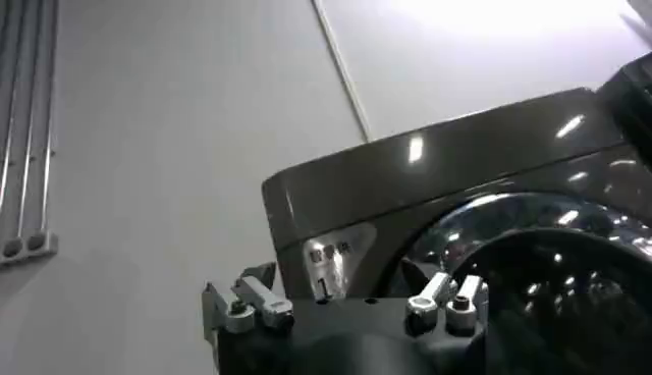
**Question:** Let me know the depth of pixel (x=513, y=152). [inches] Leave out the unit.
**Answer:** 22.5

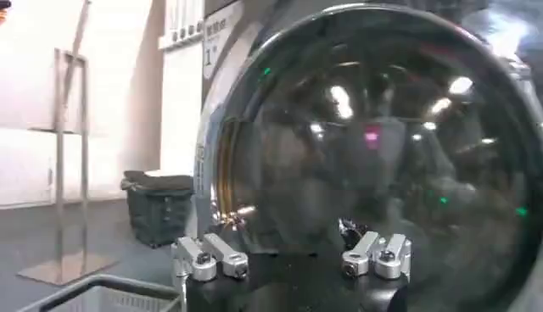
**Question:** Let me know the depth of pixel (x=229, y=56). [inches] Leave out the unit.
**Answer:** 18.8

